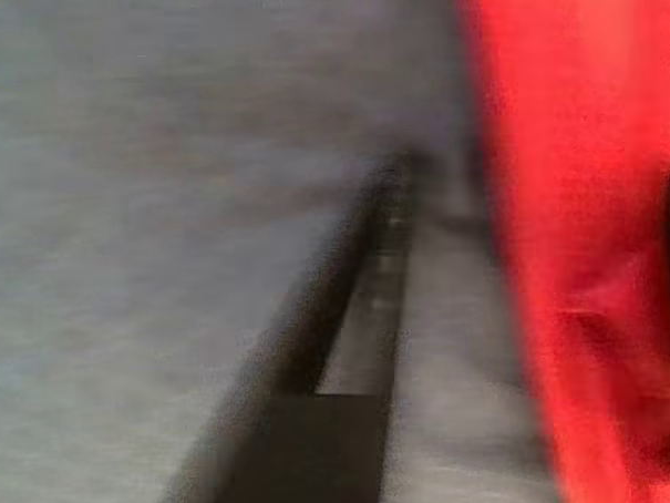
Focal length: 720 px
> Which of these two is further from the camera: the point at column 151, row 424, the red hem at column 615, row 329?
the point at column 151, row 424
